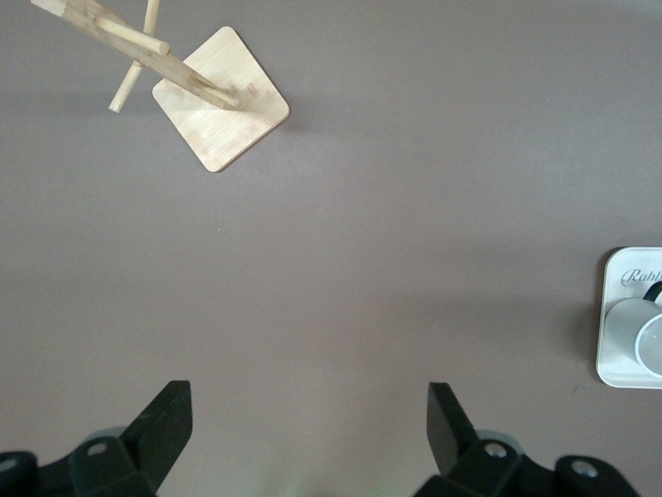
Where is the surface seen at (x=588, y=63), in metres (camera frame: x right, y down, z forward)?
(0.361, -0.269, 0.565)

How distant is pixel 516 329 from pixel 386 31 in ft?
1.619

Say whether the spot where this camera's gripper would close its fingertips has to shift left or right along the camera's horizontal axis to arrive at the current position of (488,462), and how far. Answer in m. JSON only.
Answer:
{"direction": "right", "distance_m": 0.049}

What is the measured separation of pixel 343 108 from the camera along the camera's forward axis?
0.602m

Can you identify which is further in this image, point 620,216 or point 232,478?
point 232,478

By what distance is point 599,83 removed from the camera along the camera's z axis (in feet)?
1.861

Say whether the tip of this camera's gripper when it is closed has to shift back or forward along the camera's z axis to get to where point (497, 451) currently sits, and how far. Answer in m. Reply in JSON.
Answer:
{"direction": "back", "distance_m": 0.061}

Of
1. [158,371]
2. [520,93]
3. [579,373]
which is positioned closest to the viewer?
[520,93]

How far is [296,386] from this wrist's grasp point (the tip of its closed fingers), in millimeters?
536

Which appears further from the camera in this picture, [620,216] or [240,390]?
[240,390]

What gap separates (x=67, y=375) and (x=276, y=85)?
0.618 metres

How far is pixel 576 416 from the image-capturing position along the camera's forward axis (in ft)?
2.097

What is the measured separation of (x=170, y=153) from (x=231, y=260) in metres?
0.195

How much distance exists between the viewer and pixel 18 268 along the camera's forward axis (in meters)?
0.685

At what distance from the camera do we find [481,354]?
0.638 m

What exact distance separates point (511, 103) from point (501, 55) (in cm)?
6.9

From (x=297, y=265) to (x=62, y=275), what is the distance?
40.8cm

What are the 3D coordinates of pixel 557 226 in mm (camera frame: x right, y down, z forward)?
(336, -40, 600)

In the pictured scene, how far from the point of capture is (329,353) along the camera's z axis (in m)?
0.659

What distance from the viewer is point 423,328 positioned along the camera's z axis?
0.640 metres

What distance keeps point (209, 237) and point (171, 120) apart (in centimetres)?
19.1

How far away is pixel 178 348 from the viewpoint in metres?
0.681

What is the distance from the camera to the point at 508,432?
0.652 meters

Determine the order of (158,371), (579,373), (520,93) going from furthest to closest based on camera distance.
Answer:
(158,371) > (579,373) > (520,93)

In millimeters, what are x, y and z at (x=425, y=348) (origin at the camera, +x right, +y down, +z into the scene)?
(147, 153, 644)

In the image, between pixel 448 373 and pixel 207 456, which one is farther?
pixel 207 456

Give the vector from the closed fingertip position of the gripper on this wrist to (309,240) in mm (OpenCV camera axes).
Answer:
(-28, -82, 471)
